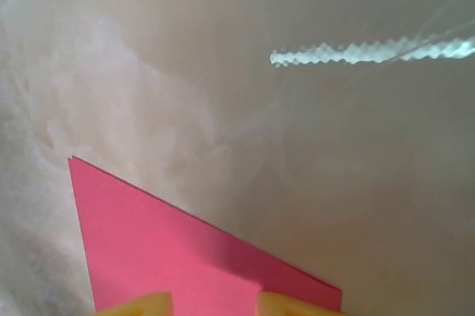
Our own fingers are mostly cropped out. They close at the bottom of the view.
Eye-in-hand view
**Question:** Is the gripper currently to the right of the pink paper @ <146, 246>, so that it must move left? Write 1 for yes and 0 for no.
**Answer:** 1

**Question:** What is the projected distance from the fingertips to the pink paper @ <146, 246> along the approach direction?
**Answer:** Roughly 2.8 centimetres.

